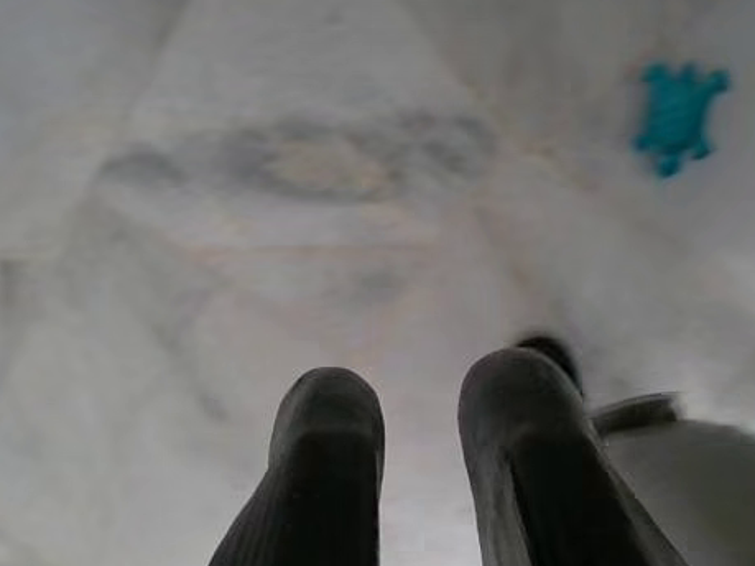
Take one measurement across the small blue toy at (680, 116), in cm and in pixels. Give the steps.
Actual span ~ 9.1 cm
Edge pixels: (673, 174), (687, 63)
Span in the image = sqrt((687 - 673)**2 + (174 - 63)**2) = 112 px
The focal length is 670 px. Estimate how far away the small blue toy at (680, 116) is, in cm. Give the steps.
Depth = focal length * actual span / span in the image = 670 * 9.1 / 112 = 54.4 cm
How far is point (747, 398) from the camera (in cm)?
58.9
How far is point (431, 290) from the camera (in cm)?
61.6
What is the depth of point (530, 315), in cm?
60.6
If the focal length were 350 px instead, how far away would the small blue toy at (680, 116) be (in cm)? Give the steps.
Depth = focal length * actual span / span in the image = 350 * 9.1 / 112 = 28.4 cm
